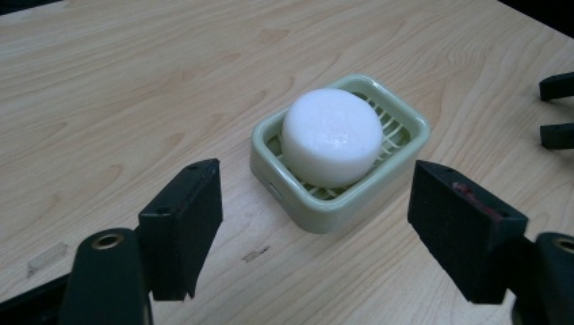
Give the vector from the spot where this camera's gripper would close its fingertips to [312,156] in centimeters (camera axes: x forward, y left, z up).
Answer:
(6.3, -0.5, 1.0)

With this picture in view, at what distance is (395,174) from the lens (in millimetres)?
211

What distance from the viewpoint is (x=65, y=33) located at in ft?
0.94

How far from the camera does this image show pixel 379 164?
20.9 cm

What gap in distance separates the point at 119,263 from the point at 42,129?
0.23 metres

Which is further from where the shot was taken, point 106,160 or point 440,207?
point 106,160

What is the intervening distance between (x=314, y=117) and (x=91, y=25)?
0.27 meters

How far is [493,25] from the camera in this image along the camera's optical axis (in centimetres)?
36.9

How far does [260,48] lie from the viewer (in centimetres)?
30.2

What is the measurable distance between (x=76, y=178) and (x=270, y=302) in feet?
0.52

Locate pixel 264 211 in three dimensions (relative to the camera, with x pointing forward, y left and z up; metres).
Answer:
(0.204, 0.015, -0.035)

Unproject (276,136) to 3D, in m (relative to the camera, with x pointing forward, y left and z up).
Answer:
(0.215, 0.006, 0.019)

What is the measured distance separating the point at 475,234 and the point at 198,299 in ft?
0.50

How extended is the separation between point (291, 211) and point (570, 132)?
23.7cm

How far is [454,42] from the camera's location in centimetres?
34.0

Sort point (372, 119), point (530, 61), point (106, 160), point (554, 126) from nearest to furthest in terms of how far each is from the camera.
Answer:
point (372, 119) < point (106, 160) < point (554, 126) < point (530, 61)

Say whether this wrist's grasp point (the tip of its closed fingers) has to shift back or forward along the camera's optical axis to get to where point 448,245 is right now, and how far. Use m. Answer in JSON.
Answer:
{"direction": "back", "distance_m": 0.034}

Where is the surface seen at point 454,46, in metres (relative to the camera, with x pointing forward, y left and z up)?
(0.335, -0.194, 0.133)

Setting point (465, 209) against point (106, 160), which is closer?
point (465, 209)

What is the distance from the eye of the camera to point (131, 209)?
0.20m

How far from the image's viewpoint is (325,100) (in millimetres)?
194

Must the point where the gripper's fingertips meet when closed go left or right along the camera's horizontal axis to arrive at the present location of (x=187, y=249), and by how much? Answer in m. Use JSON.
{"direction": "left", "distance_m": 0.035}

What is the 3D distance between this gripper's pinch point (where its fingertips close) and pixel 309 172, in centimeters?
7.0

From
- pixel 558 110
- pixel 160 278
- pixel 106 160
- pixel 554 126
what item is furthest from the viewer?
pixel 558 110

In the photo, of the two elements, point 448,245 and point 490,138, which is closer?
point 448,245

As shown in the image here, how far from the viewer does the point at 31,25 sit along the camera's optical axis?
0.951 feet

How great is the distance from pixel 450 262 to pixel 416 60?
0.29 meters
